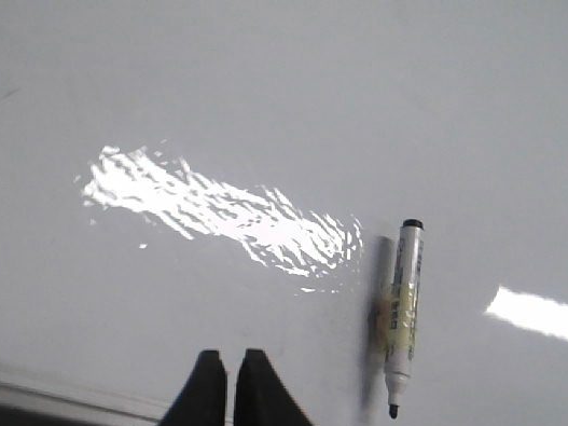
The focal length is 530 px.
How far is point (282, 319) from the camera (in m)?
0.33
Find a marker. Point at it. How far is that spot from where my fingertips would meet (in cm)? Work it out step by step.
Where the fingertips would meet: pixel (232, 388), depth ~ 11.6 cm
Marker: pixel (410, 250), depth ~ 35.1 cm
Ahead = object depth - fingertip depth = 35.1 - 11.6 = 23.5 cm
Right of the fingertips ~ 11.6 cm
Down from the fingertips ~ -2.4 cm
Straight-line distance = sqrt(ahead**2 + right**2 + down**2) = sqrt(23.5**2 + 11.6**2 + (-2.4)**2) = 26.3 cm
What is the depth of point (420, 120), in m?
0.42
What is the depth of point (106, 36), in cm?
32.0
